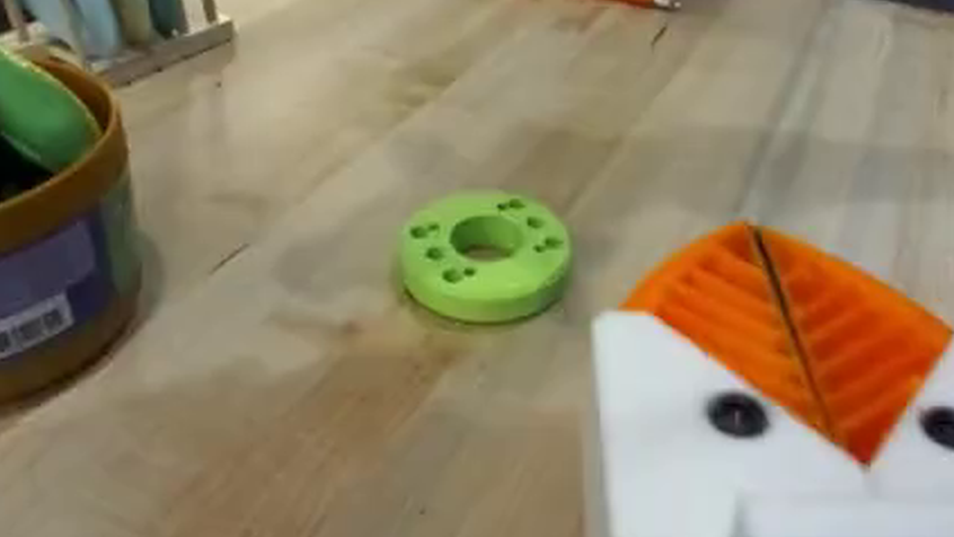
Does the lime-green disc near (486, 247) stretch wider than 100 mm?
nope
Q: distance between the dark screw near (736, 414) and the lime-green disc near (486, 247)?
33 cm
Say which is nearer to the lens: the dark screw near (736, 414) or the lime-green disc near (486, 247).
the dark screw
